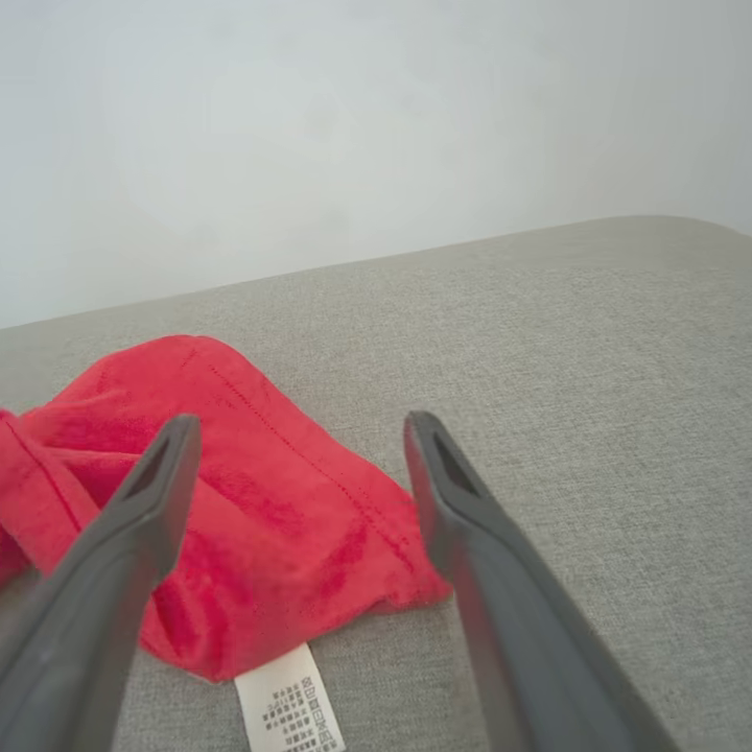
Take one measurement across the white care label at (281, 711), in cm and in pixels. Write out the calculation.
Physical size ≈ 2.6 cm
Opposite edges: (245, 724), (327, 696)
Size in pixels = √((327 − 245)² + (724 − 696)²) = 87 px
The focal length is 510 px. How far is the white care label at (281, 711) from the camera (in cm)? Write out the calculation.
Distance from the camera = focal length × physical size ÷ size in pixels = 510 × 2.6 ÷ 87 = 15.2 cm
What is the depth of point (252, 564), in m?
0.176
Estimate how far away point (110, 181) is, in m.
0.565
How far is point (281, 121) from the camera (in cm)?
54.0
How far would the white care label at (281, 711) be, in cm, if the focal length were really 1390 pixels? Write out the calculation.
Distance from the camera = focal length × physical size ÷ size in pixels = 1390 × 2.6 ÷ 87 = 41.5 cm
